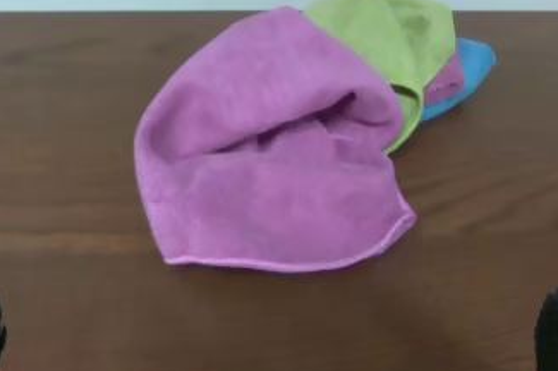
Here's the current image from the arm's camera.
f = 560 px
[request] How close are the fingertips to the duller green cloth at pixel (395,26), distance-wise?
[reply] Approximately 376 mm.
[request] Distance, please: fingertips to the purple cloth at pixel (268,126).
[reply] Approximately 260 mm.
